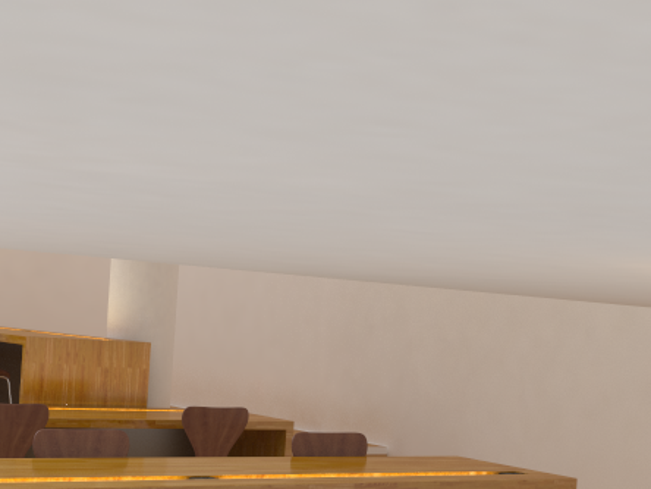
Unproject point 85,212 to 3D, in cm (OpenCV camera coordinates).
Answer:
(-20, -3, 110)

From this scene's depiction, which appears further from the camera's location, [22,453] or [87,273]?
[87,273]

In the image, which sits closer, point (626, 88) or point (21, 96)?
point (626, 88)

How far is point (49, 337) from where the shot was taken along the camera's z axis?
7.37 metres

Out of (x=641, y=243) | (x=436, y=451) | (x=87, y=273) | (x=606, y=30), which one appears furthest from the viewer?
(x=87, y=273)

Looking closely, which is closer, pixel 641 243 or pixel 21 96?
pixel 21 96

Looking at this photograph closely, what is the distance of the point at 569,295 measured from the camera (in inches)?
92.2

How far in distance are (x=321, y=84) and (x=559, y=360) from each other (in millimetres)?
7023

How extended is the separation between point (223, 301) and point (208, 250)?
9.00m

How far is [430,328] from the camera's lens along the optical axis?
8300mm

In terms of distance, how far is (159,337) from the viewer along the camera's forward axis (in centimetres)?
812

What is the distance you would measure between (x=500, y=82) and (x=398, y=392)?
8.17m

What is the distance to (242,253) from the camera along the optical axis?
1608 millimetres

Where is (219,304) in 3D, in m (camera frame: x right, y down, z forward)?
(-0.86, 0.49, 10.61)

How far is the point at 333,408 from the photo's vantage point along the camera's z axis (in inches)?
359

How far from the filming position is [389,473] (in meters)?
4.94

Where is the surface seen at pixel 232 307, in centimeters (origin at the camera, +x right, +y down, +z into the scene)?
(-74, 51, 1042)

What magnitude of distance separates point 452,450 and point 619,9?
7831 mm

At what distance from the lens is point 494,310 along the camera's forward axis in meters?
7.80

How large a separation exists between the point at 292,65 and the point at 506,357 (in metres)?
7.37

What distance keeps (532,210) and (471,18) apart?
500mm

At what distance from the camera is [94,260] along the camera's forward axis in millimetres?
11371

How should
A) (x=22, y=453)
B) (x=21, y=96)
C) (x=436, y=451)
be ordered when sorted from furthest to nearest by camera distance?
(x=436, y=451) → (x=22, y=453) → (x=21, y=96)
